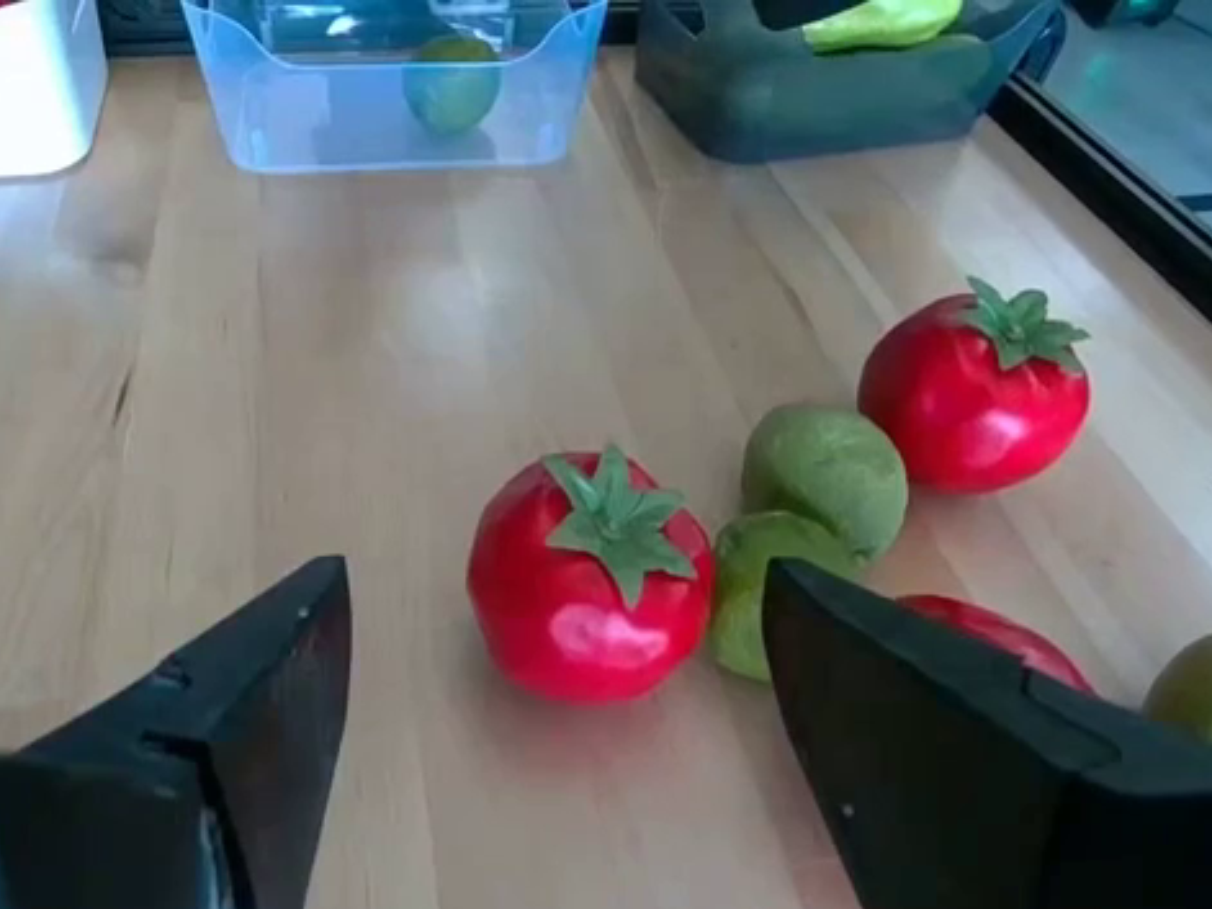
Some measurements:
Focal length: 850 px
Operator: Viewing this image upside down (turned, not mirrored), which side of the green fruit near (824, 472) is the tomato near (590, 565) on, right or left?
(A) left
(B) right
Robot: B
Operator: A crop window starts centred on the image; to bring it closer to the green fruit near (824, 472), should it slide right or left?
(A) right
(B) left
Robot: A
